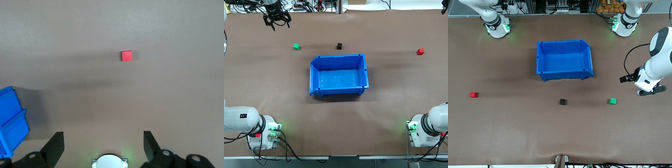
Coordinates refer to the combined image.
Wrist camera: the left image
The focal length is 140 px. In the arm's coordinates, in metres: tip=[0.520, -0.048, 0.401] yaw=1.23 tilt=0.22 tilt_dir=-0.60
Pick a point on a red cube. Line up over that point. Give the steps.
Red cube: pixel (126, 55)
Going straight down, the gripper lands at: (114, 67)
Offset right in the image: about 0.046 m
Offset up in the image: about 0.049 m
Image right, in the arm's axes = (cos(yaw), sin(yaw)) = (cos(1.23), sin(1.23)) = (0.334, 0.942)
Image up, in the arm's axes = (-sin(yaw), cos(yaw)) = (-0.942, 0.334)
Move = offset right * image right + offset up * image up = 0.046 * (0.334, 0.942) + 0.049 * (-0.942, 0.334) = (-0.031, 0.060) m
New position = tip + move = (0.520, -0.048) + (-0.031, 0.060) = (0.489, 0.012) m
Length of the move = sqrt((-0.031)^2 + 0.060^2) = 0.068 m
Lined up already (within 0.02 m)? 0.068 >= 0.02, so no
